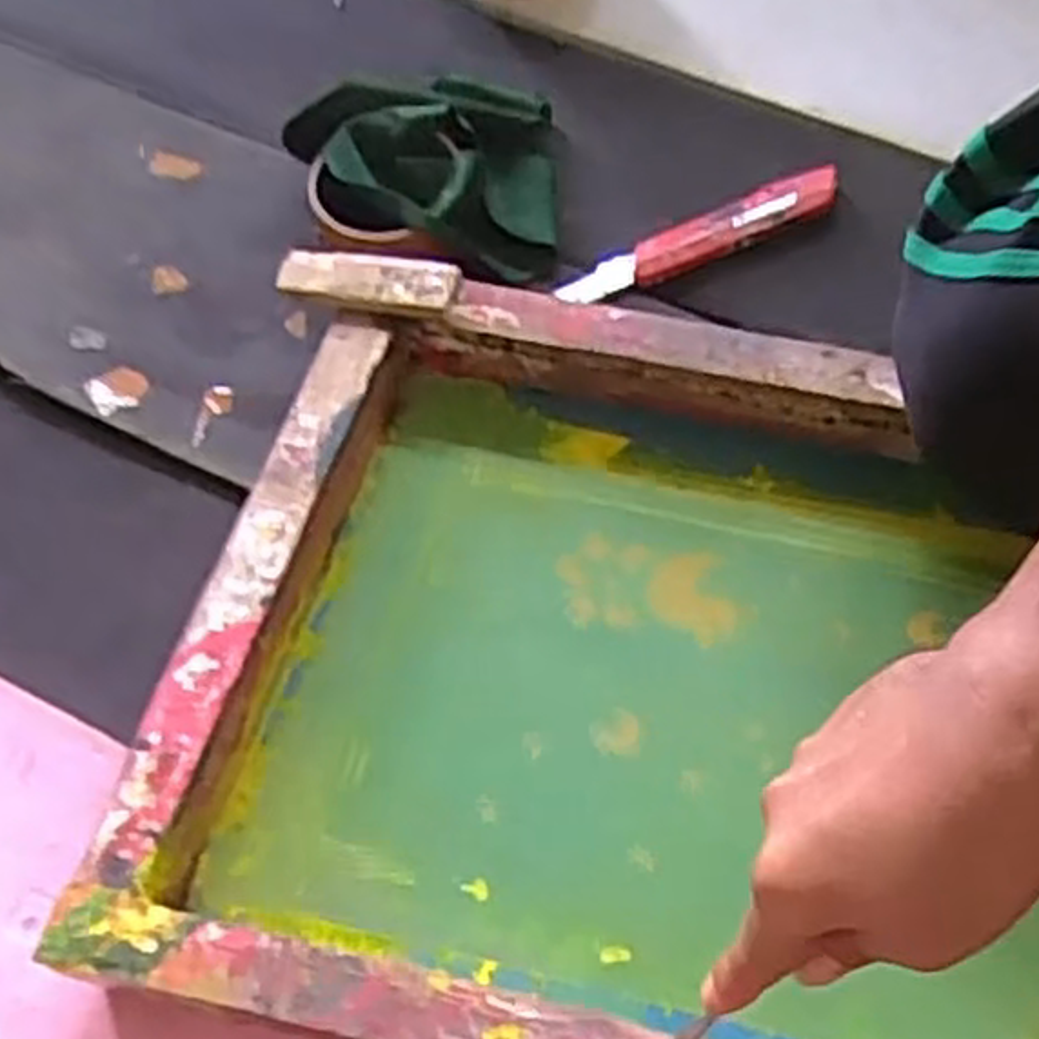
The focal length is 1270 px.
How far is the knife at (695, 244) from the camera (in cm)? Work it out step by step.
Edge pixels: (558, 302), (837, 181)
Real size across the view ≈ 16.8 cm
Size in the image = √((837 − 558)² + (302 − 181)²) = 304 px
Distance from the camera = focal length × real size / size in the image = 1270 × 16.8 / 304 = 70.2 cm
